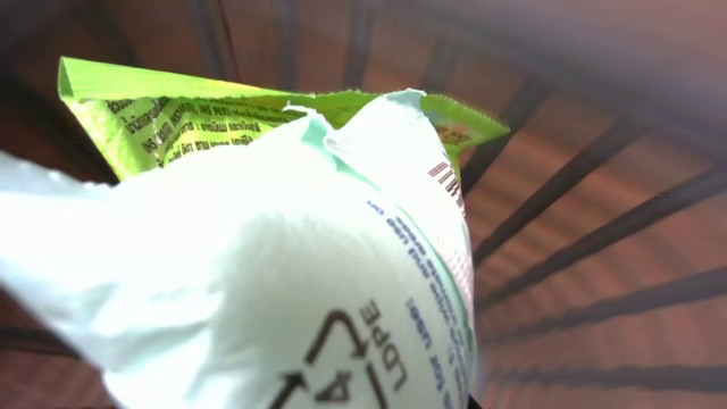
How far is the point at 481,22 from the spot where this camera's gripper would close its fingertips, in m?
0.370

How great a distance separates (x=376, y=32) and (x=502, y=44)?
0.140 meters

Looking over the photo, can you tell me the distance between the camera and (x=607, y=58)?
1.144 ft

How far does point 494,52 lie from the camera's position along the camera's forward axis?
1.282 ft

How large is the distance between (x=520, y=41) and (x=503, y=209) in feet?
0.630

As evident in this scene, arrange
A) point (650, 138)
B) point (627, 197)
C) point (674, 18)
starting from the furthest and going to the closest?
point (627, 197) > point (650, 138) > point (674, 18)

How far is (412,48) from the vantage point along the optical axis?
422 millimetres

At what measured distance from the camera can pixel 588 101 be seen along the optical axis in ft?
1.290

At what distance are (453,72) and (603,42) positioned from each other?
0.489 feet

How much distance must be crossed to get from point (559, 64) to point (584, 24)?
0.147 feet

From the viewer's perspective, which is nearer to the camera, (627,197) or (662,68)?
(662,68)

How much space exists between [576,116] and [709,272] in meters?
0.238

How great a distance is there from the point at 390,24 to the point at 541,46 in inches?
6.28

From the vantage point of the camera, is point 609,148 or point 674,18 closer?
point 674,18

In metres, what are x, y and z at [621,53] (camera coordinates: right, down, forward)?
(0.240, -0.142, 0.341)

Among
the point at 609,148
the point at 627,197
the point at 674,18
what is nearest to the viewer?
the point at 674,18

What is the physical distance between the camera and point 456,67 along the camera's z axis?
423 mm

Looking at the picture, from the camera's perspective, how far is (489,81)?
0.421 m

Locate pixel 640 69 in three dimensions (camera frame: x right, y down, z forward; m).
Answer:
(0.260, -0.129, 0.345)

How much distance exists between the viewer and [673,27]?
308 mm

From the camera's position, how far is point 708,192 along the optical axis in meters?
0.420

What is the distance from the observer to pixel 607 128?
0.411m

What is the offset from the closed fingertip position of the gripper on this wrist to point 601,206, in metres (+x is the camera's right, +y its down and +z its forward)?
(0.291, -0.033, 0.353)

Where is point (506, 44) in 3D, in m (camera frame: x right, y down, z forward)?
(0.146, -0.166, 0.378)

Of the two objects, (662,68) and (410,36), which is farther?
(410,36)
